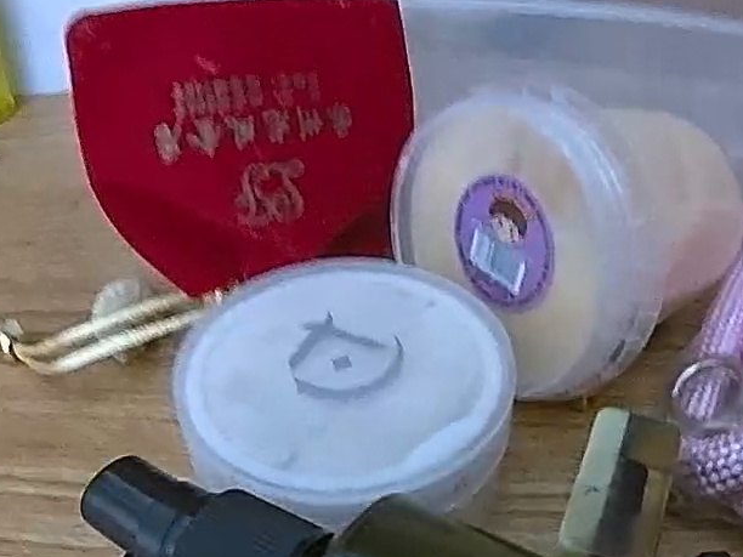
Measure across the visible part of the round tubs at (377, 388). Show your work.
True span ~ 6.2 cm
Edge pixels: (175, 418), (514, 368)
Span in pixels = sqrt((514 - 175)**2 + (418 - 368)**2) = 343 px
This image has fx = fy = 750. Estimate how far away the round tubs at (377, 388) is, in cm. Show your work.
Distance = focal length * true span / span in pixels = 750 * 6.2 / 343 = 13.6 cm
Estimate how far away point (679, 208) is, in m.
0.15
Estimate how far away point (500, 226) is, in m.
0.15
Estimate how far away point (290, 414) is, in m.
0.13
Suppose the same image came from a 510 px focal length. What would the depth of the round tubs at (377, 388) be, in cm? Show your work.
Distance = focal length * true span / span in pixels = 510 * 6.2 / 343 = 9.2 cm
